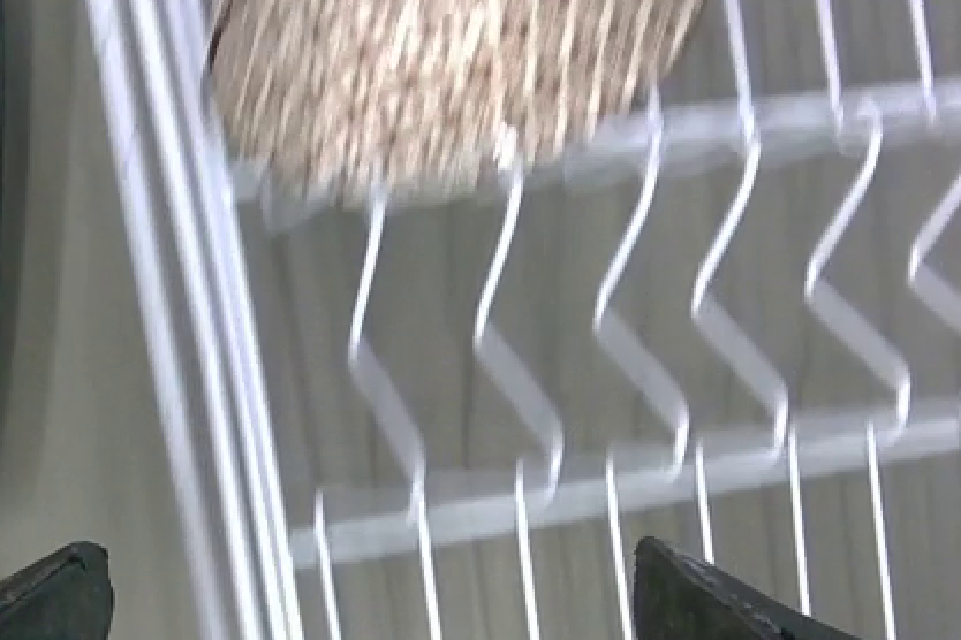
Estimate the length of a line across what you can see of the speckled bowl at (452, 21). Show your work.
Physical size ≈ 11.6 cm
Edges: (210, 49), (680, 49)
Size in pixels = 680 − 210 = 470 px
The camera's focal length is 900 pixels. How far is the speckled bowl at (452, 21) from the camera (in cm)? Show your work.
Distance from the camera = focal length × physical size ÷ size in pixels = 900 × 11.6 ÷ 470 = 22.2 cm
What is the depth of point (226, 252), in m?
0.283
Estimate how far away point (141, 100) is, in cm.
27.7
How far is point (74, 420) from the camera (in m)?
0.284
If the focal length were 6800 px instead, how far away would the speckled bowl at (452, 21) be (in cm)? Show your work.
Distance from the camera = focal length × physical size ÷ size in pixels = 6800 × 11.6 ÷ 470 = 167.8 cm
